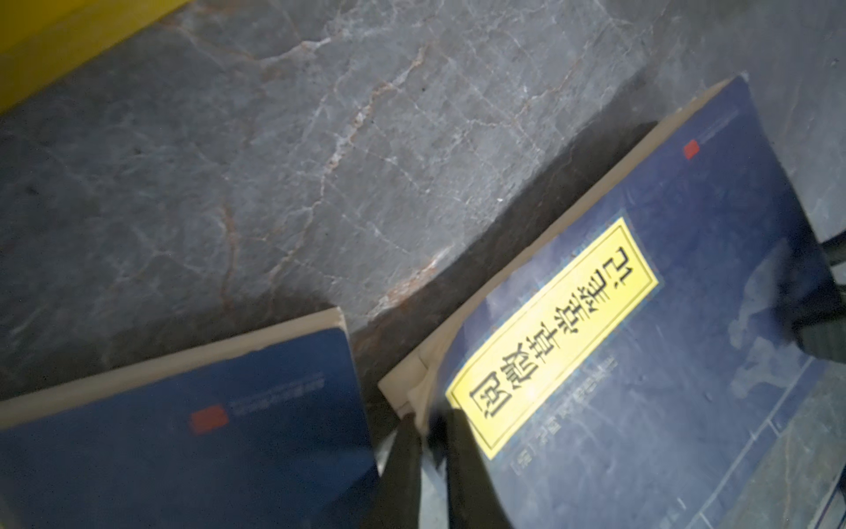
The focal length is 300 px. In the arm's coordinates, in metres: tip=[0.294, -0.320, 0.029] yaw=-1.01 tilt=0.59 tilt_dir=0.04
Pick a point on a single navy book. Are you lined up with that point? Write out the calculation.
Single navy book: at (183, 435)
Where the gripper would land: (426, 432)
Error right in the image ≈ -0.062 m
Error up in the image ≈ 0.012 m
Image right, in the arm's axes = (cos(yaw), sin(yaw)) = (cos(-1.01), sin(-1.01)) = (0.532, -0.847)
Image up, in the arm's axes = (-sin(yaw), cos(yaw)) = (0.847, 0.532)
Move = error right · image right + error up · image up = -0.062 · (0.532, -0.847) + 0.012 · (0.847, 0.532) = (-0.023, 0.059) m
Goal = tip + move = (0.294, -0.320) + (-0.023, 0.059) = (0.271, -0.261) m
Distance to move = √((-0.023)² + 0.059²) = 0.063 m
Lined up (within 0.02 m)? 0.063 ≥ 0.02, so no
